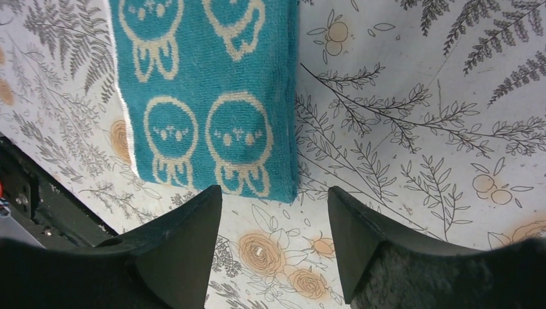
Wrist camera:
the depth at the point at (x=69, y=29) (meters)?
0.222 m.

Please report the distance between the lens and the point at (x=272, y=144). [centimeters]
15.8 cm.

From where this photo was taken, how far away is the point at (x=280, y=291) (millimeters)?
223 mm.

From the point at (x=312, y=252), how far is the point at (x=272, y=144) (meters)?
0.089 m.

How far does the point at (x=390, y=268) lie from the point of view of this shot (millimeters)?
67 mm.

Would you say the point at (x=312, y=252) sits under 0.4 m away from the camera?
Yes.

